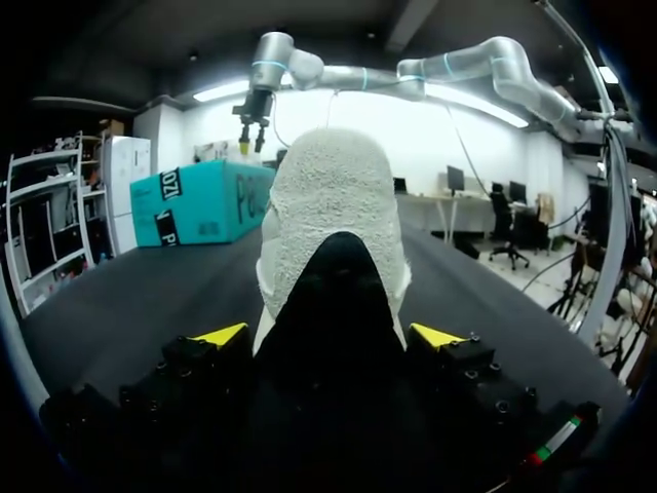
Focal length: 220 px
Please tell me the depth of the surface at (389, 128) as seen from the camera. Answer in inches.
It's roughly 110 in from the lens.
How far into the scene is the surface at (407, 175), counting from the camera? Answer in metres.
About 3.00 m.
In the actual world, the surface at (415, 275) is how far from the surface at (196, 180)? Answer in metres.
They're about 0.39 m apart.
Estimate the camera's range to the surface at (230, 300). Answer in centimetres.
I'd estimate 18 cm.
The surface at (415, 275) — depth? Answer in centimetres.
Depth: 23 cm.
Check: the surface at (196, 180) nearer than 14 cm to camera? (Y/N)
N.
